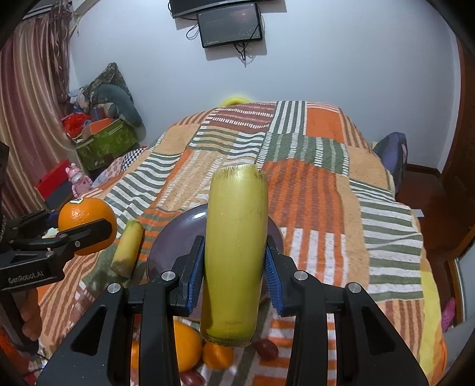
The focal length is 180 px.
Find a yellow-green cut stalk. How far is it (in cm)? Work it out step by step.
Position in the image: (238, 207)
Opposite edges: (204, 252), (264, 257)
Size in pixels = √((264 - 204)² + (257 - 252)²) = 60 px
Real size ≈ 3.3 cm
Distance from the camera = focal length × real size / size in pixels = 180 × 3.3 / 60 = 9.9 cm
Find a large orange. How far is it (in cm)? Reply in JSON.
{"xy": [83, 210], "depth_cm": 12.0}
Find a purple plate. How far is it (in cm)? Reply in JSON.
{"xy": [175, 239], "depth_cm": 27.1}
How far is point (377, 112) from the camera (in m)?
0.931
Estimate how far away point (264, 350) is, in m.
0.130
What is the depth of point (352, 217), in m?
0.245
